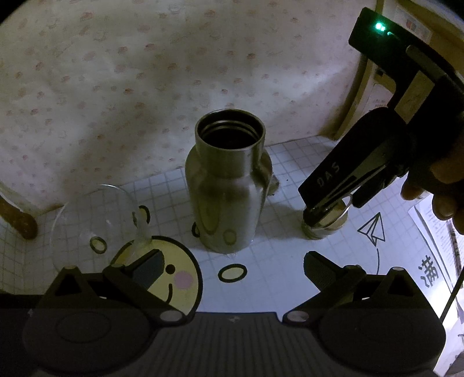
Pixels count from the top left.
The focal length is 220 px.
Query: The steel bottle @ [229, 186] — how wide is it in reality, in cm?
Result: 6.6
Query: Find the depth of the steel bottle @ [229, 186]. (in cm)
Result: 14.9
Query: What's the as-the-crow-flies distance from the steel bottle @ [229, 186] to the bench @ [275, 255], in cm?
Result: 13.0
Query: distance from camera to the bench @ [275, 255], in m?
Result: 0.242
